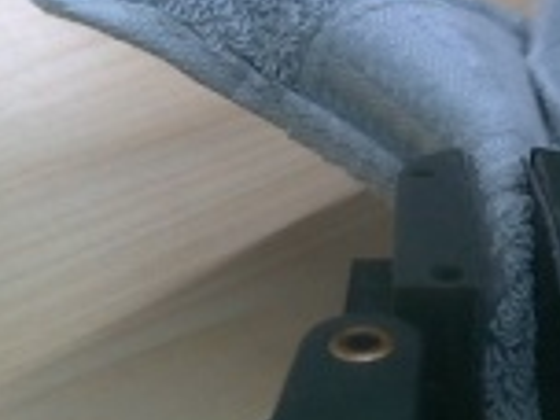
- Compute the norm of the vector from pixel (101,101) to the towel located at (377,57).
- ~115 mm.
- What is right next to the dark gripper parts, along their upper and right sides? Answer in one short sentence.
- Fuzzy blue-grey cloth is right next to the dark gripper parts.
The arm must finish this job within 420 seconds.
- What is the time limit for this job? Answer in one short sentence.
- The time limit is 420 seconds.
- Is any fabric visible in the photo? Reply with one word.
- Yes
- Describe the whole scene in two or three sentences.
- A close-up, slightly blurry view shows blue-grey terry fabric bunched up at the top and right, above a pale surface with faint wood-like grain. Dark gripper parts come in from the lower right, one of them with a brass-coloured ring around a hole.
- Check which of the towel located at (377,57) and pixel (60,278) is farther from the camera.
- Pixel (60,278).
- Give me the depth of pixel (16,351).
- ~192 mm.
